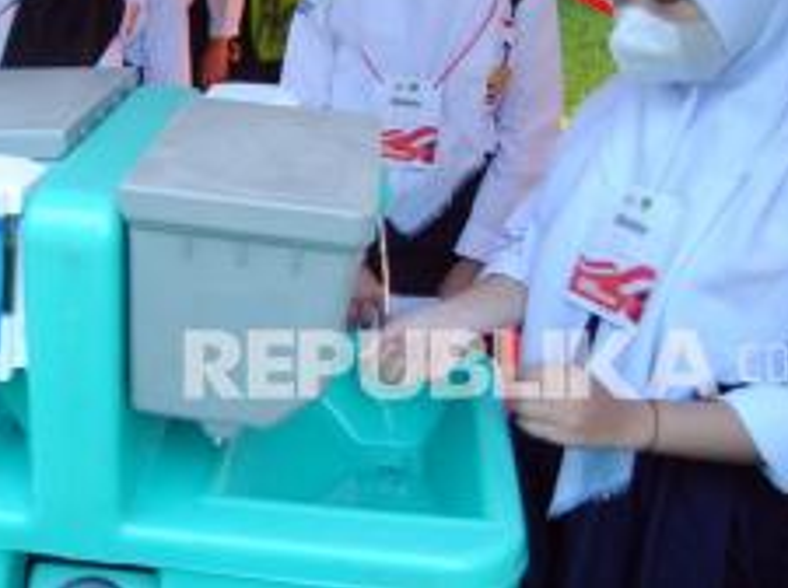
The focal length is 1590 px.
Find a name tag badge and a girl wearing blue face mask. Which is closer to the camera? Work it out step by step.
Name tag badge: pixel (625, 260), depth ≈ 147.1 cm
Girl wearing blue face mask: pixel (436, 40), depth ≈ 227.7 cm
Depths: 147.1 < 227.7
Closer to the camera: name tag badge
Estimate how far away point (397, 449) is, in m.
1.371
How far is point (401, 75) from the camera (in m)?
2.290
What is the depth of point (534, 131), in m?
2.270
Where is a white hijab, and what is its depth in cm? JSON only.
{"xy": [730, 141], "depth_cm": 145.2}
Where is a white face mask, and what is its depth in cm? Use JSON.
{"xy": [667, 47], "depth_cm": 148.2}
